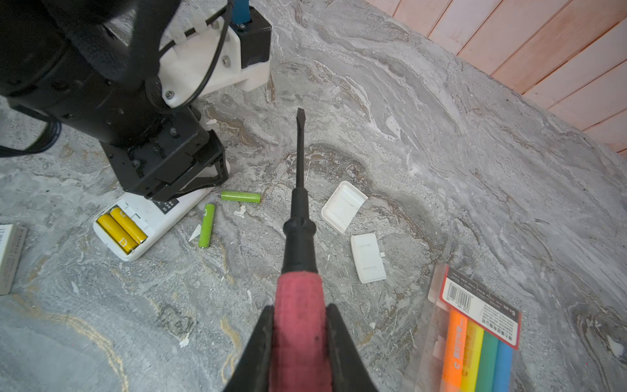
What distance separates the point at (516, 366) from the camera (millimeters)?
234 millimeters.
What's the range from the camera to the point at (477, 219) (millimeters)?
289 millimeters.
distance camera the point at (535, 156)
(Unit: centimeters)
34.3 centimeters.
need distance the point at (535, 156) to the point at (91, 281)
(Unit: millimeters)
597 millimeters.
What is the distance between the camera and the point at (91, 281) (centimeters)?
20.5 centimeters.
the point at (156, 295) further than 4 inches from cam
Yep.
